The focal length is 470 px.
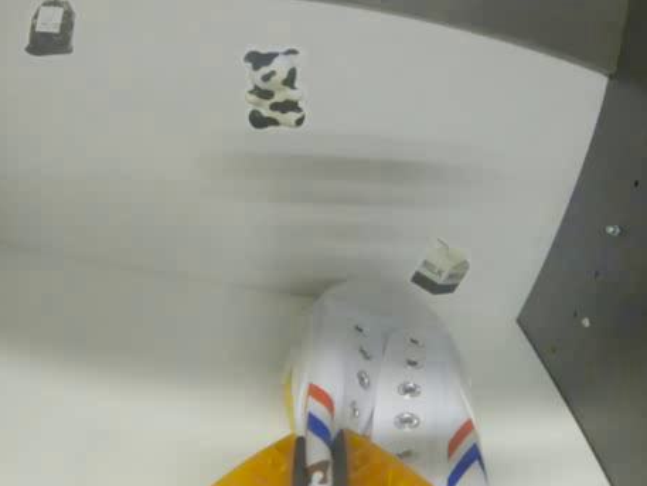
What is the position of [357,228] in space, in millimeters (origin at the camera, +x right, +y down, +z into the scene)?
(21, -10, 282)

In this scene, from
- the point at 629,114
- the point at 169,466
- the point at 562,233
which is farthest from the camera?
the point at 562,233

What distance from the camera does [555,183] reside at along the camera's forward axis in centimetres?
26.8

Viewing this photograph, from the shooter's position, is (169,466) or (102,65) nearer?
(169,466)

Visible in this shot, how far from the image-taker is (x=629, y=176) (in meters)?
0.216

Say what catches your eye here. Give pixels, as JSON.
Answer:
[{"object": "white shoe", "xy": [384, 364]}]

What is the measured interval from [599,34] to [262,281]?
0.285m

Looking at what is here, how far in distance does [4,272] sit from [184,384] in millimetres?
166

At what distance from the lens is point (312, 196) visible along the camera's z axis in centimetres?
27.1

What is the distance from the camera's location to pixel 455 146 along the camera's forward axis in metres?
0.256

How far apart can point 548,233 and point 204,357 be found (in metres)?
0.239

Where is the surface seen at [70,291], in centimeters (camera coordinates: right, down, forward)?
(-16.4, 3.5, 26.2)

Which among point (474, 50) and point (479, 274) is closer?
point (474, 50)

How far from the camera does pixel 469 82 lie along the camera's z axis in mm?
237

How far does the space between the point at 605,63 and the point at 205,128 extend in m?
0.249

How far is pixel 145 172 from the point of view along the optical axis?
260mm

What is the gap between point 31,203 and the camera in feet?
0.878

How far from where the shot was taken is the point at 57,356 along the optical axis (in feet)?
0.692
